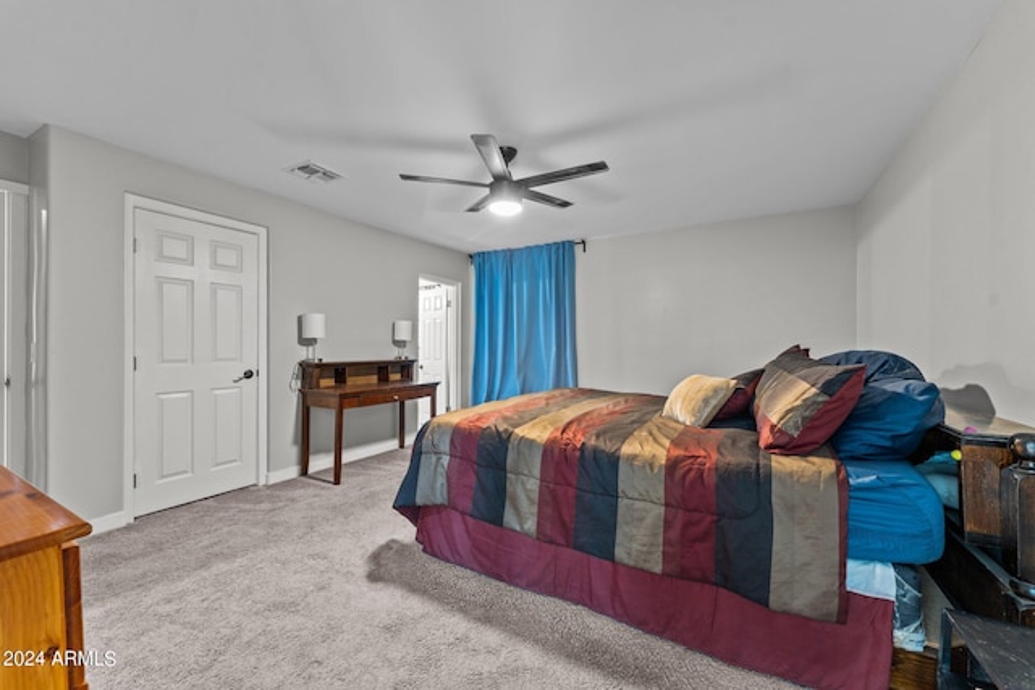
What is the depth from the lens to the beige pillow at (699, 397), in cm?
228.1
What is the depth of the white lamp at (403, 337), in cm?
457.2
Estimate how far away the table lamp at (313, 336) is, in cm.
368.4
